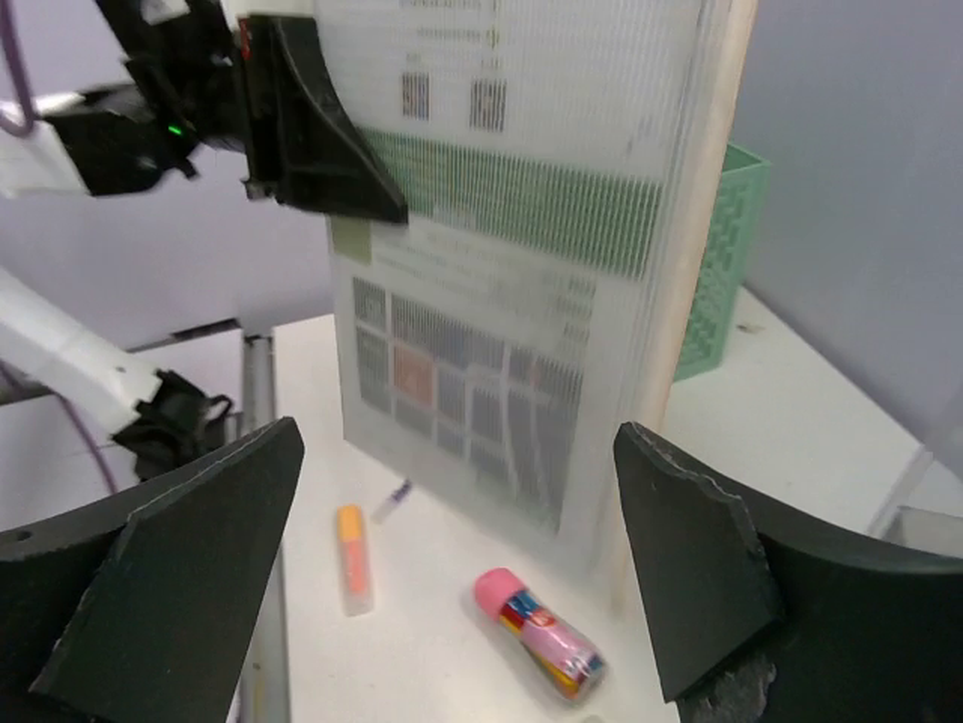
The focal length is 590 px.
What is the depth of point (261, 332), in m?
0.924
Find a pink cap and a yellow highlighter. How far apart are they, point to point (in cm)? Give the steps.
Pink cap: pixel (497, 586), depth ≈ 52.4 cm
Yellow highlighter: pixel (352, 541), depth ≈ 59.6 cm
Offset in the image plane ≈ 14.6 cm
Depth offset = 59.6 - 52.4 = 7.2 cm
Straight-line distance = √(offset in the image plane² + depth offset²) = √(14.6² + 7.2²) = 16.3 cm
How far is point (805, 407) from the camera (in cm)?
70.0
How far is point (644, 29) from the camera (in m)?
0.201
